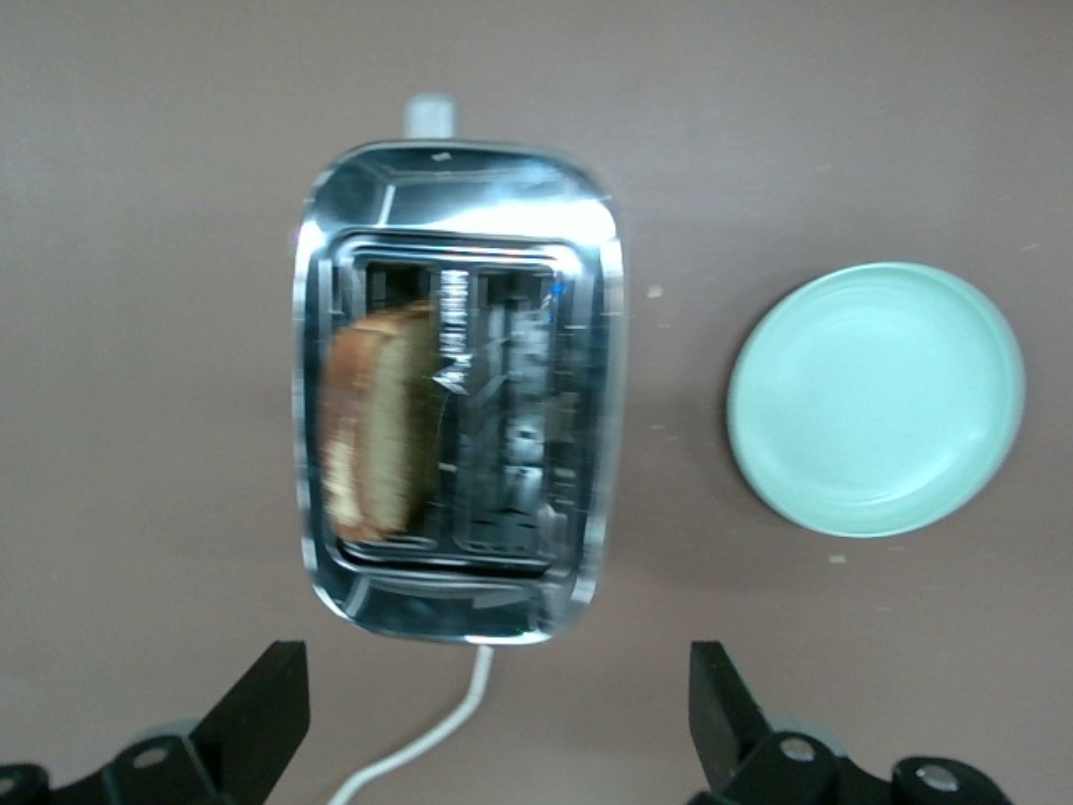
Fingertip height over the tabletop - 13.2 inches
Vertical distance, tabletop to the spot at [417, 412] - 7.2 inches
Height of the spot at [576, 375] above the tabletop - 7.2 inches
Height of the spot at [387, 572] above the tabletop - 7.3 inches
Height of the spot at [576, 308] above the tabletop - 7.2 inches
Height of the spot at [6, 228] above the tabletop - 0.0 inches
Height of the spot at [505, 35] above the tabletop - 0.0 inches
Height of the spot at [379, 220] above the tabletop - 7.3 inches
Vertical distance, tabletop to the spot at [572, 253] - 7.2 inches
